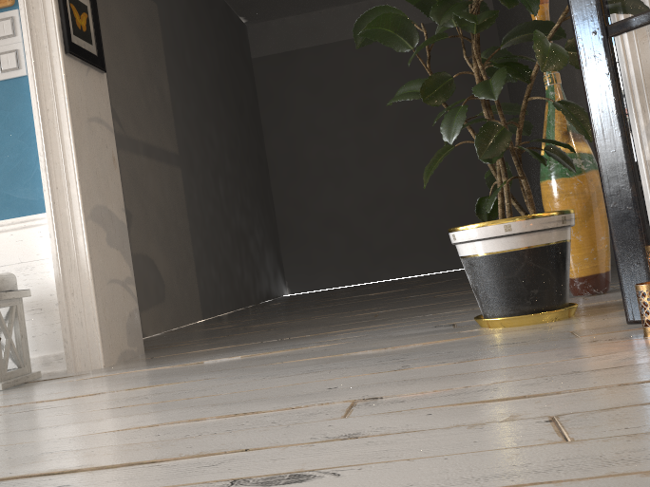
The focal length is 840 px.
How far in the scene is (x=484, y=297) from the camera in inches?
94.4

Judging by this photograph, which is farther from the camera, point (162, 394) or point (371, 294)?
point (371, 294)

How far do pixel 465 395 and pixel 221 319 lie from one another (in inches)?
170

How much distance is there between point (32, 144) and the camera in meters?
3.11

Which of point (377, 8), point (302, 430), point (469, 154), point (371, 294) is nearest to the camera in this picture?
point (302, 430)

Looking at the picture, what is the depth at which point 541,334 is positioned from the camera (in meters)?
2.07

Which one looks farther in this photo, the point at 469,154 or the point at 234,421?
the point at 469,154

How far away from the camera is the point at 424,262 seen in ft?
29.1

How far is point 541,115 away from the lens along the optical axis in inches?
263

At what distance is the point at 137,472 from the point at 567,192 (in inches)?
83.5

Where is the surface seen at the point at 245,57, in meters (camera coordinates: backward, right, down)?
(-8.81, -0.84, -1.98)

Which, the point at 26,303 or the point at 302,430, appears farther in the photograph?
the point at 26,303

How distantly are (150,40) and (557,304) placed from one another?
13.3 feet

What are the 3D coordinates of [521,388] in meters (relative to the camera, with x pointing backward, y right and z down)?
(-1.37, 0.31, 0.23)

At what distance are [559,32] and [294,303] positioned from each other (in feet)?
13.8

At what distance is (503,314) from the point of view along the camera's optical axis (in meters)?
2.36

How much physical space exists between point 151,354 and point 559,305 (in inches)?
66.1

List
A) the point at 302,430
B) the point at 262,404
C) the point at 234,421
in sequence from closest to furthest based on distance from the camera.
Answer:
the point at 302,430 < the point at 234,421 < the point at 262,404

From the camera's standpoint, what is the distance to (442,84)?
247 centimetres

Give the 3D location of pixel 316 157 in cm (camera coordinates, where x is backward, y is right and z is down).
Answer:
(-904, -9, -93)

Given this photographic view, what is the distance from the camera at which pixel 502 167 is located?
7.99 feet

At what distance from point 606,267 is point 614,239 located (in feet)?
3.58

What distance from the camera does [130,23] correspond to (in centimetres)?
526
